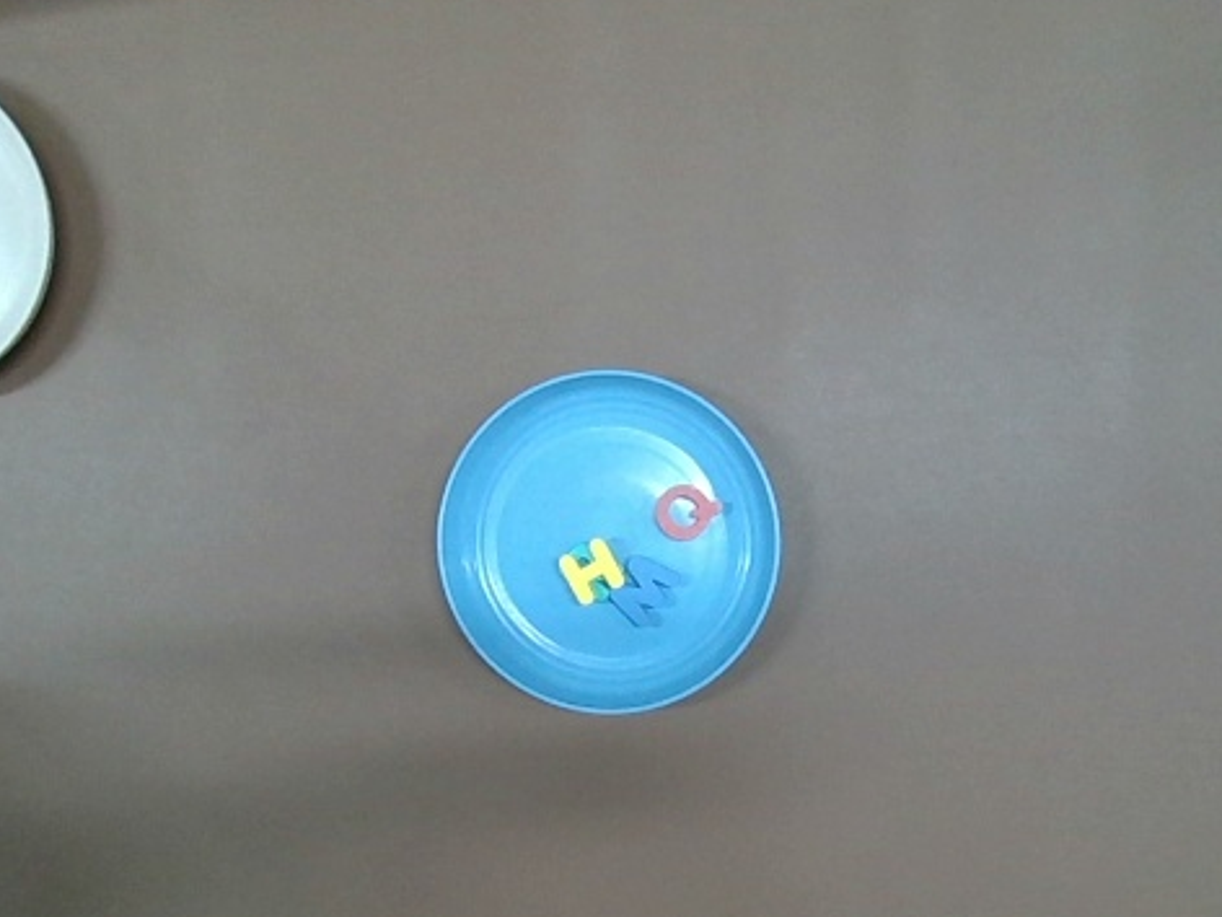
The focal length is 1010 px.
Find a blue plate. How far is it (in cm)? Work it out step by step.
Position in the image: (503, 470)
Edge pixels: (438, 542), (780, 542)
Apparent size = 780 - 438 = 342 px
Physical size: about 19.8 cm
Distance = focal length * physical size / apparent size = 1010 * 19.8 / 342 = 58.5 cm
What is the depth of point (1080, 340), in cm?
57.5
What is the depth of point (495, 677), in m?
0.612
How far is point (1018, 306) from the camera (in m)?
0.575
